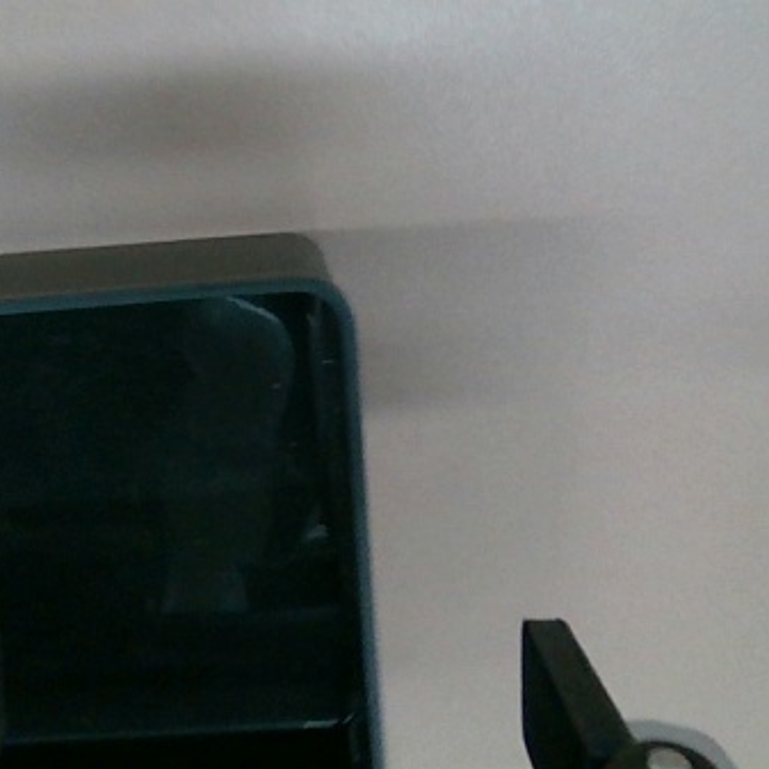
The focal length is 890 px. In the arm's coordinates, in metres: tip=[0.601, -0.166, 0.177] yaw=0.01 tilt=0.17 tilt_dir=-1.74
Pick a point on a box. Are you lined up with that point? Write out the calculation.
Box: at (90, 452)
Where the gripper would land: (301, 342)
Offset right in the picture ≈ -0.084 m
Offset up in the picture ≈ -0.046 m
Picture right, in the arm's axes = (cos(yaw), sin(yaw)) = (cos(0.01), sin(0.01)) = (1.000, 0.010)
Picture up, in the arm's axes = (-sin(yaw), cos(yaw)) = (-0.010, 1.000)
Move = offset right · picture right + offset up · picture up = -0.084 · (1.000, 0.010) + (-0.046) · (-0.010, 1.000) = (-0.084, -0.047) m
New position = tip + move = (0.601, -0.166) + (-0.084, -0.047) = (0.517, -0.213) m
Distance to move = √((-0.084)² + (-0.047)²) = 0.096 m
Lined up (within 0.02 m)? 0.096 ≥ 0.02, so no
